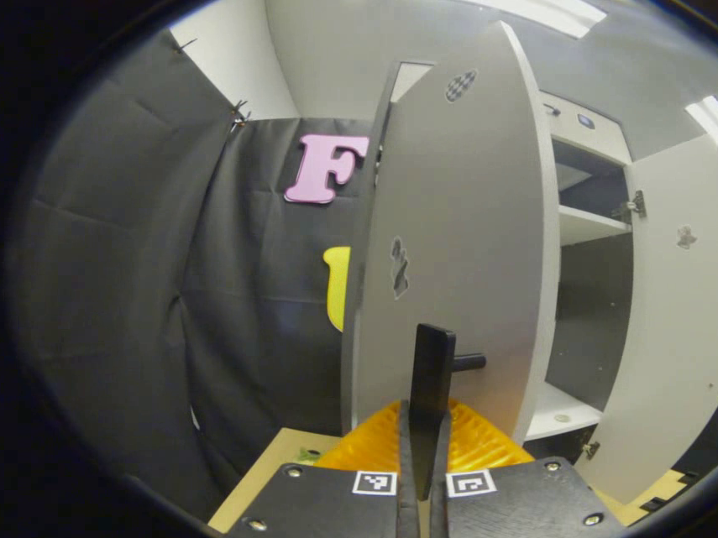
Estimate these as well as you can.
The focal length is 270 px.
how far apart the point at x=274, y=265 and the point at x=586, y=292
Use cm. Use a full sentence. The distance of the point at x=274, y=265 from the point at x=586, y=292 is about 95 cm.
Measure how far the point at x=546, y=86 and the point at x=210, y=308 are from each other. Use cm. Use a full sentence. Taking depth into account, the point at x=546, y=86 and the point at x=210, y=308 are 122 cm apart.
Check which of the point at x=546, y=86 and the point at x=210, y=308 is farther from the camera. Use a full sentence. Of the point at x=546, y=86 and the point at x=210, y=308, the more remote from the camera is the point at x=210, y=308.
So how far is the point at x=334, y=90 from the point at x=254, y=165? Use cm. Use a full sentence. The point at x=334, y=90 and the point at x=254, y=165 are 187 cm apart.
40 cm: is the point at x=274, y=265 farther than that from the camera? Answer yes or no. Yes
